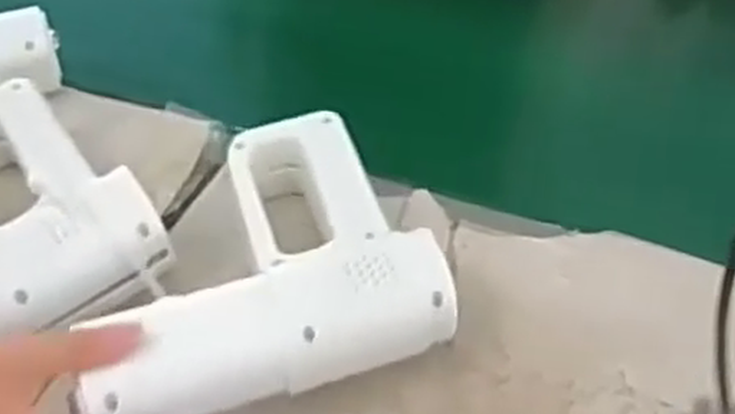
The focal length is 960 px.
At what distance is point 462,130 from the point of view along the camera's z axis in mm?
1112

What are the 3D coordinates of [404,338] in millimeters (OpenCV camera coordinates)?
(22, 74, 545)

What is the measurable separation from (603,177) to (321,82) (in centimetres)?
35.0

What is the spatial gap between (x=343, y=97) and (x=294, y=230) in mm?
523

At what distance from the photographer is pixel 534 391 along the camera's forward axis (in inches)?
22.30

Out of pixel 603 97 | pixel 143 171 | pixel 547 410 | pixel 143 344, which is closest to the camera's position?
pixel 143 344

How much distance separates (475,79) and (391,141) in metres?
0.126

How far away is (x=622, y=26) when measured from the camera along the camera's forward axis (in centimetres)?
100.5

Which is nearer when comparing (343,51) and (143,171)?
(143,171)

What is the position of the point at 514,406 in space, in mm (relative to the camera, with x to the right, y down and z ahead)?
(86, 116, 562)

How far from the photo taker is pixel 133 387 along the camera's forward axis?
1.627ft

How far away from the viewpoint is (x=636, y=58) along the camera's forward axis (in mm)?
1008

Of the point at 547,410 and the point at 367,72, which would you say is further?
the point at 367,72

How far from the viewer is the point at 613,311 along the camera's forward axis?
0.597 meters

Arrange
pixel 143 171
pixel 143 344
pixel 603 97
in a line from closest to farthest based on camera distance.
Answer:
1. pixel 143 344
2. pixel 143 171
3. pixel 603 97

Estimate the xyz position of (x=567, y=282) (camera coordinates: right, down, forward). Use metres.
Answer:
(0.128, 0.048, 0.611)

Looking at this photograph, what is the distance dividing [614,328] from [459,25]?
0.563 metres

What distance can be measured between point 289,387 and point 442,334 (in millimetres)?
92

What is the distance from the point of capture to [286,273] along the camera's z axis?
54.6cm

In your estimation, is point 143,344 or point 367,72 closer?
point 143,344

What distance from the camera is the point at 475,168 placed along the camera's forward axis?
1115 millimetres

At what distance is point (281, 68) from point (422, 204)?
535 mm

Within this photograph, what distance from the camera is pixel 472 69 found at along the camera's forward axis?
1086 millimetres
